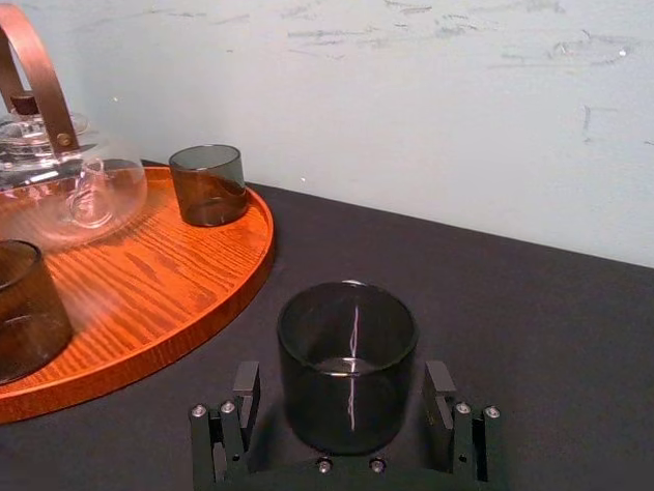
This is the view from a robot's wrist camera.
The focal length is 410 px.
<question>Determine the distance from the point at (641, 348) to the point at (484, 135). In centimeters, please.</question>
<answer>approximately 19.8 centimetres</answer>
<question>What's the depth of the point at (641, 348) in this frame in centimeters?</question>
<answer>approximately 24.7 centimetres</answer>
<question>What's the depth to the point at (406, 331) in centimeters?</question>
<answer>approximately 19.9 centimetres</answer>
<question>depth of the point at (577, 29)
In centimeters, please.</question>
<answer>approximately 29.0 centimetres</answer>
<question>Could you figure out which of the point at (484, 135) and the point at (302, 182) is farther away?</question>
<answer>the point at (302, 182)</answer>
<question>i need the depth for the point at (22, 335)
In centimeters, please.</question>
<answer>approximately 22.4 centimetres</answer>
